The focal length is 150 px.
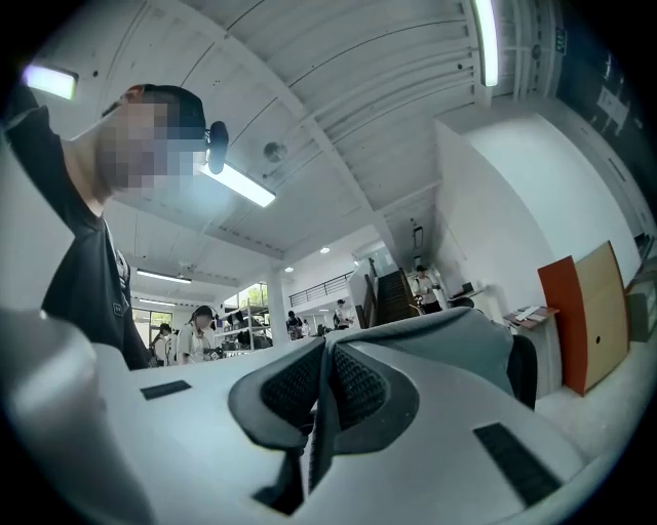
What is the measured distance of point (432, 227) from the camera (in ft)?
11.88

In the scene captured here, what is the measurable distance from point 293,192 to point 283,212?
1.372 feet

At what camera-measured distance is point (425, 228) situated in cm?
359.2

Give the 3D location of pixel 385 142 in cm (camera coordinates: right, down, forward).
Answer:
(70.2, -142.9, 149.7)

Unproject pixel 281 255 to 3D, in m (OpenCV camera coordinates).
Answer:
(-0.968, -0.138, 3.288)

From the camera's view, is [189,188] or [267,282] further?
[267,282]

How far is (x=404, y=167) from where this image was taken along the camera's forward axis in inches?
73.79

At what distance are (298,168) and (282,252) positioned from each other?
200.6cm

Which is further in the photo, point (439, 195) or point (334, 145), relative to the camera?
point (439, 195)

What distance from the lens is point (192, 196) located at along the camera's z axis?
1.52m

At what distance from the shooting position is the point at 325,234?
9.413ft

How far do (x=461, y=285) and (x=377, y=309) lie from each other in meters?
3.17

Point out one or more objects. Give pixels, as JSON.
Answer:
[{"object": "garment", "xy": [463, 337]}]

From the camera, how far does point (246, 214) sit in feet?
6.95

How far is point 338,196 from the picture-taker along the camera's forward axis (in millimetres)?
2203

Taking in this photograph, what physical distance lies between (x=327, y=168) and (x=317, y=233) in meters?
1.36

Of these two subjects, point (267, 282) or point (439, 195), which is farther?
point (267, 282)

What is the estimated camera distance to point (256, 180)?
129.0 centimetres
